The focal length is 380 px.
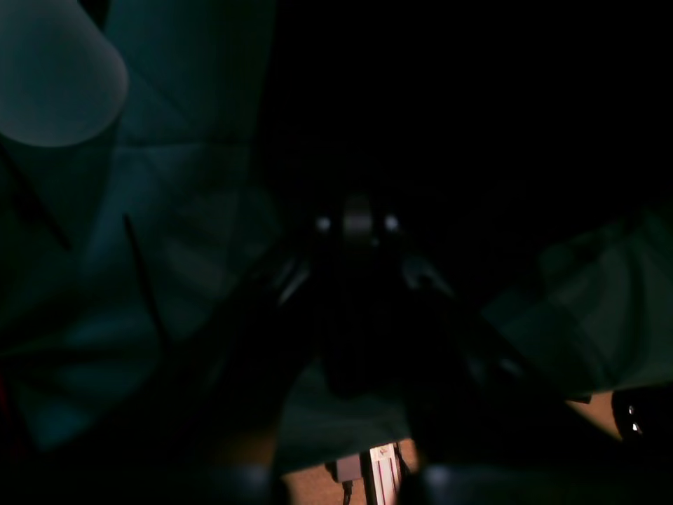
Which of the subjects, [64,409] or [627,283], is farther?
[627,283]

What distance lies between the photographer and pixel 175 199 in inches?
9.32

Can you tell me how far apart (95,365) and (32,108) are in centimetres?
13.9

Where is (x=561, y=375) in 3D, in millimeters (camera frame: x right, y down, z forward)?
(156, 85, 254)

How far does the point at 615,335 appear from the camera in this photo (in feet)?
0.865

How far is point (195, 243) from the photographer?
0.235m

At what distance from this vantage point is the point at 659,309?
271 mm

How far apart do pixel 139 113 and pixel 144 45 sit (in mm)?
47

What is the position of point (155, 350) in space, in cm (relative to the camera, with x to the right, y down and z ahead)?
(-10.4, 5.7, 22.4)

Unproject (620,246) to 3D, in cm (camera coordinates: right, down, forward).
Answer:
(21.5, -0.4, 27.7)

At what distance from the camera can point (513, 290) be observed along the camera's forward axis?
0.853ft

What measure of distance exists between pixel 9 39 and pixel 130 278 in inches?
4.85

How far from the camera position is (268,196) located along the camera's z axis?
0.245 metres

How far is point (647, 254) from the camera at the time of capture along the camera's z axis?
27.8 centimetres

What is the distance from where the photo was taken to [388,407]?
0.779ft

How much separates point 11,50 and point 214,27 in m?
0.125

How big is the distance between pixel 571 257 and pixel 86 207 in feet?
1.057

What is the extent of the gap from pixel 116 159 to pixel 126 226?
0.042 meters

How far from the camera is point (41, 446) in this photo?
0.209 metres
